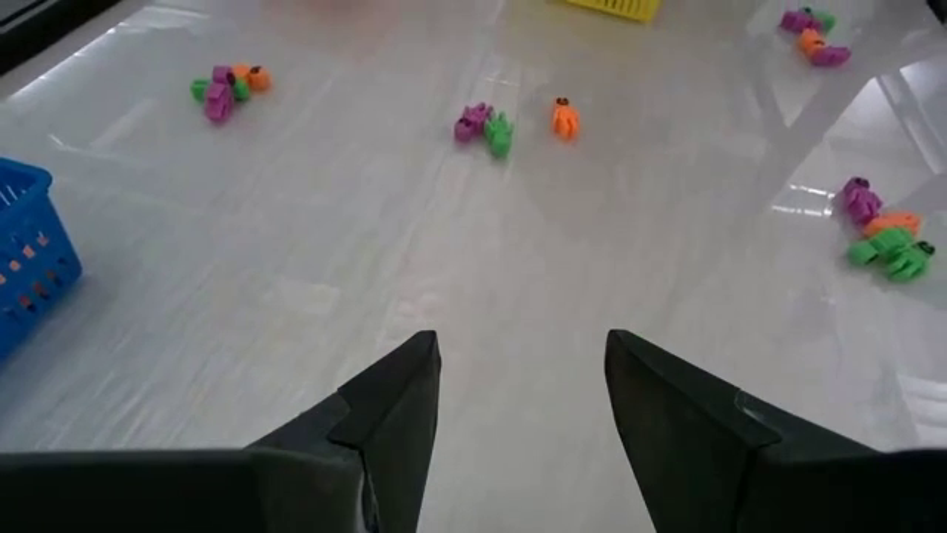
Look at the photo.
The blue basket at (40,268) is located 208 millimetres from the end effector's fingertips.
